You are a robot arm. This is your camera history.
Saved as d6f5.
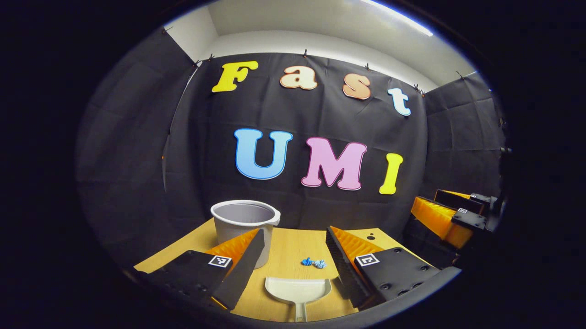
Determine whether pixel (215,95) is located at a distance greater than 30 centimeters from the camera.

Yes

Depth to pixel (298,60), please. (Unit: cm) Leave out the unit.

66.8

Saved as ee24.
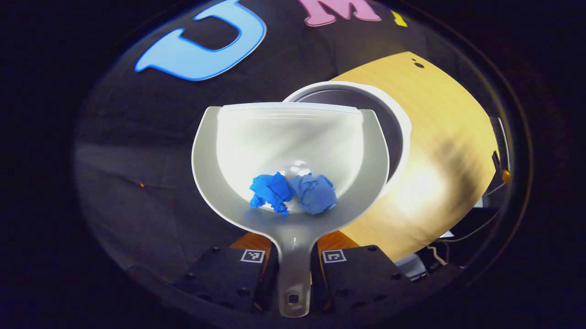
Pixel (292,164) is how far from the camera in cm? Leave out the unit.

14.2

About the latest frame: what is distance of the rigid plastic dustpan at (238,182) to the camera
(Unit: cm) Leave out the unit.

13.8

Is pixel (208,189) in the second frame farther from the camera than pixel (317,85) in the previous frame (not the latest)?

No

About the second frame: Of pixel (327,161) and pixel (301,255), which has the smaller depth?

pixel (301,255)

